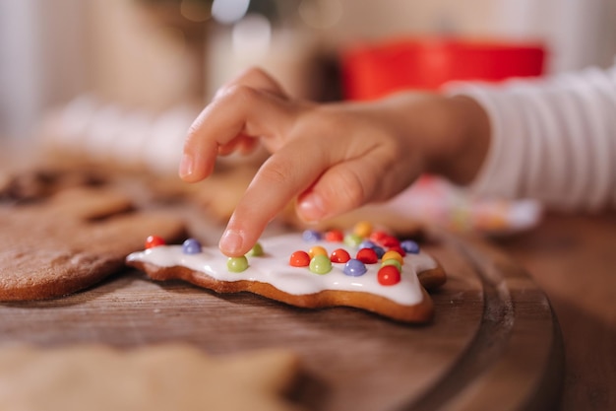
Report the longest visible dimension of the gingerbread cookie at (x=310, y=272). [meters] Round it.
Answer:
~0.10 m.
